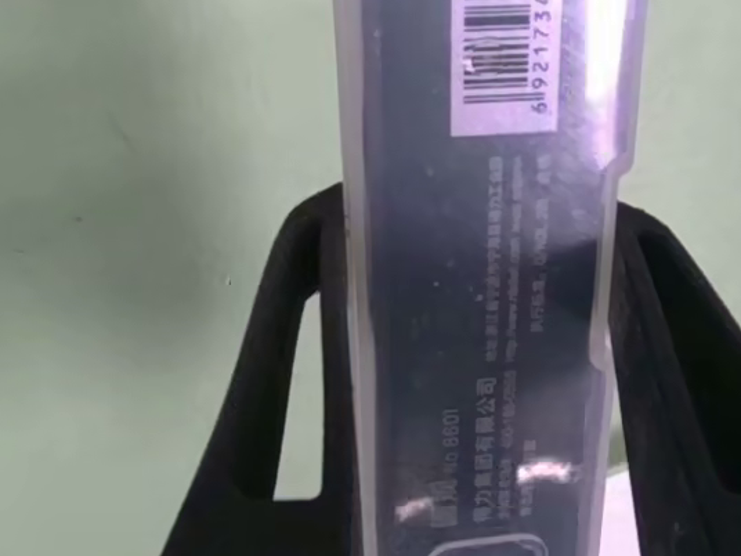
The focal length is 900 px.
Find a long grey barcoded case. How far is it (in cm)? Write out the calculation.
Position in the image: (491, 210)
Edges: (346, 204), (617, 204)
Span in pixels = 617 - 346 = 271 px
Actual span ≈ 4.1 cm
Distance = focal length × actual span / span in pixels = 900 × 4.1 / 271 = 13.6 cm
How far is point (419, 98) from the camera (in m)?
0.13
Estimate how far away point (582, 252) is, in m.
0.14
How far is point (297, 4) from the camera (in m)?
0.22
